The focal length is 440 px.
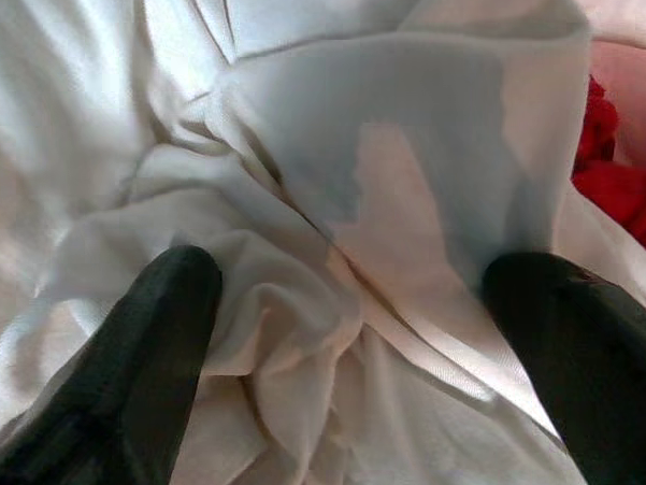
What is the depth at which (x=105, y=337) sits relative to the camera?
6.6 centimetres

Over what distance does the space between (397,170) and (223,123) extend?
0.152 ft

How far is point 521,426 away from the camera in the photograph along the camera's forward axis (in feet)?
0.340

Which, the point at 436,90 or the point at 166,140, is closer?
the point at 436,90

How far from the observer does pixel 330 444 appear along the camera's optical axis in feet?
0.342

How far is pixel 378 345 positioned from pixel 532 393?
1.44 inches

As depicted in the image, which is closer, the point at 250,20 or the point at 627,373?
the point at 627,373

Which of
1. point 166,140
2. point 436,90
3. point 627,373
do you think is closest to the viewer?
point 627,373

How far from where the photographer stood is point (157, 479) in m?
0.066

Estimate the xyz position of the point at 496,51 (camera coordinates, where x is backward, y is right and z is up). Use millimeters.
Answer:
(-87, 35, 39)

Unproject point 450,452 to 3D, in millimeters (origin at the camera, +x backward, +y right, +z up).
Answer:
(-104, 31, -50)

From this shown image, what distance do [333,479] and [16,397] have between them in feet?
0.228

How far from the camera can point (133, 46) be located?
4.56 inches

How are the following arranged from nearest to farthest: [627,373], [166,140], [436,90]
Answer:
[627,373]
[436,90]
[166,140]

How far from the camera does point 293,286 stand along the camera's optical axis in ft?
0.313

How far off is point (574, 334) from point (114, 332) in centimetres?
7.4

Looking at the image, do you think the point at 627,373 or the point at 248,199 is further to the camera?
the point at 248,199

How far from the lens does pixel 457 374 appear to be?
108mm

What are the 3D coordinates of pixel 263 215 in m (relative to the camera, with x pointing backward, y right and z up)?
(-0.107, -0.015, 0.007)

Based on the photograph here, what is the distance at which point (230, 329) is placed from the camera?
0.091 meters

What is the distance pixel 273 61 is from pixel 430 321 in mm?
73

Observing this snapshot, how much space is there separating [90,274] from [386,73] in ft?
0.257

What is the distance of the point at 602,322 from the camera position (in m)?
0.070
